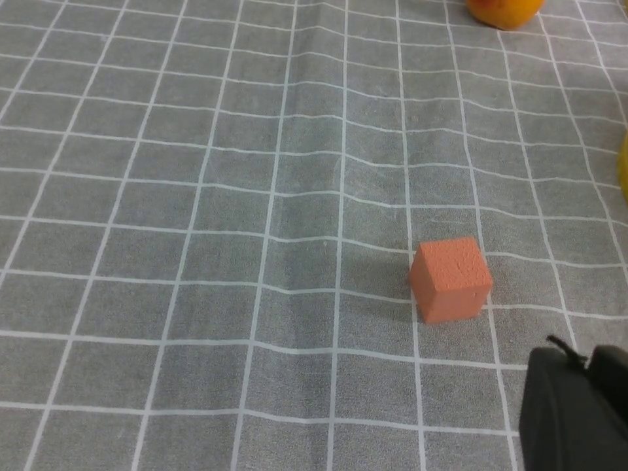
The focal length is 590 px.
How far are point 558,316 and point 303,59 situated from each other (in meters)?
0.290

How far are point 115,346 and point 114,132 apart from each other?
6.80 inches

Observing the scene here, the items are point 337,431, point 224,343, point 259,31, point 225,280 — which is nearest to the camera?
point 337,431

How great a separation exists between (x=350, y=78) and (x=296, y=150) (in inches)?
3.91

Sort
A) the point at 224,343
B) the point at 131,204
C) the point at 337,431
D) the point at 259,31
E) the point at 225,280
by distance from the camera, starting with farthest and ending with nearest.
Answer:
the point at 259,31 > the point at 131,204 > the point at 225,280 > the point at 224,343 > the point at 337,431

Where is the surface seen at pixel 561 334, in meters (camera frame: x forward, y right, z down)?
(0.354, 0.151, 0.061)

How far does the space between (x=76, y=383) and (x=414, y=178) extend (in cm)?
25.5

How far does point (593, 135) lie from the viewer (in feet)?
1.554

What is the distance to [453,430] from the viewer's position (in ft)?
1.023

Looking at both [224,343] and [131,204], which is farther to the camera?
[131,204]

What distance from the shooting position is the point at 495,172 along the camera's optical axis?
1.440ft

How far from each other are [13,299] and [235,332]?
0.410 ft

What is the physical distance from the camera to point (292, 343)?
341 mm

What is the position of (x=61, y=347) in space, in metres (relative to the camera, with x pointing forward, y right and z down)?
(0.326, -0.135, 0.060)

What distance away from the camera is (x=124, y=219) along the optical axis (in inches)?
15.11

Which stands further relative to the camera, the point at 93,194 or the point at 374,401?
the point at 93,194

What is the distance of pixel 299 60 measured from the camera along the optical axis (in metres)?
0.499

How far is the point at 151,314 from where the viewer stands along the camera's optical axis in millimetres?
342

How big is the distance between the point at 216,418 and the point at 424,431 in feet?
0.356

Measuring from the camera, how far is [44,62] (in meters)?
0.473

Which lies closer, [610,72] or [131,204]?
[131,204]

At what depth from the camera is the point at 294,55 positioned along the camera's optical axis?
1.660 feet

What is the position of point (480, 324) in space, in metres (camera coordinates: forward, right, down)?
(0.354, 0.101, 0.054)
